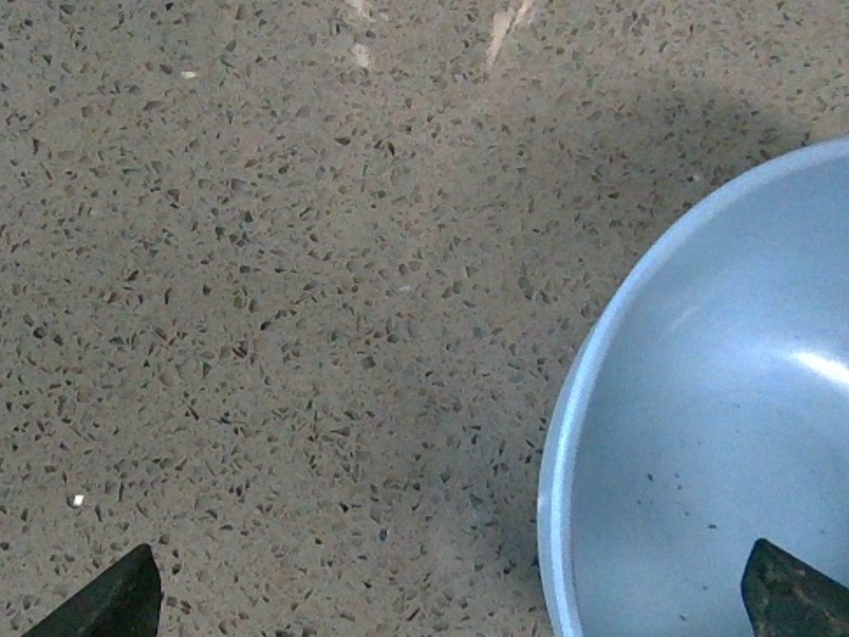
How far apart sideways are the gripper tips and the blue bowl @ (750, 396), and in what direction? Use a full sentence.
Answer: The left-right offset of the blue bowl @ (750, 396) with respect to the end effector is 8.2 centimeters to the right.
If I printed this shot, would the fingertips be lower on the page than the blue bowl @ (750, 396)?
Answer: Yes.
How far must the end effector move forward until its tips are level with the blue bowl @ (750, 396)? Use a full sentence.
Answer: To be level with the blue bowl @ (750, 396), the gripper must still advance 7.1 centimeters.
